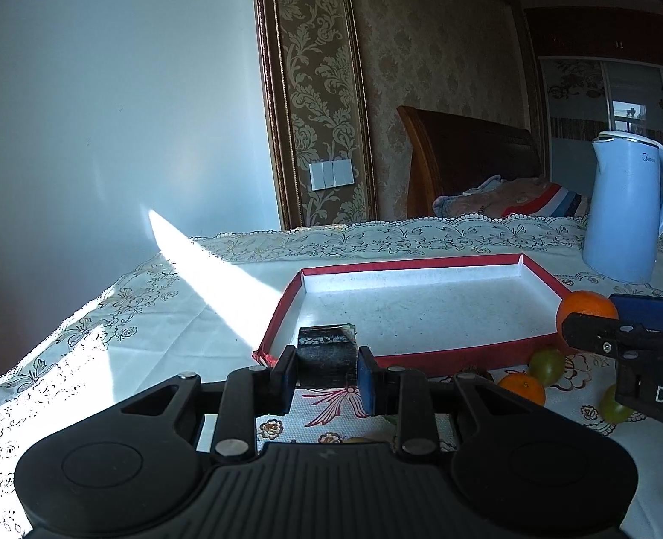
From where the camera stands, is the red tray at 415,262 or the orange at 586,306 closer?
The orange
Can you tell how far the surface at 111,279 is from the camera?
0.753 m
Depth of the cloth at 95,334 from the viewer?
0.352 m
